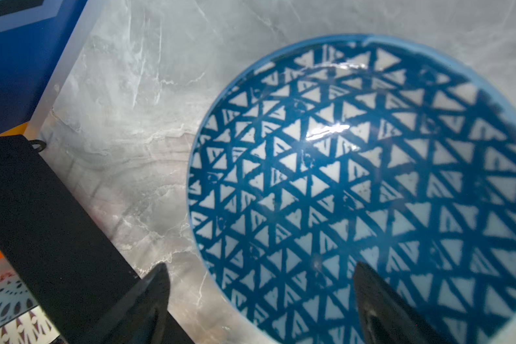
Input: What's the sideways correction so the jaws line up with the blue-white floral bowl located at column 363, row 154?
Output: 0.053 m to the right
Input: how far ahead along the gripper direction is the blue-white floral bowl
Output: 0.035 m
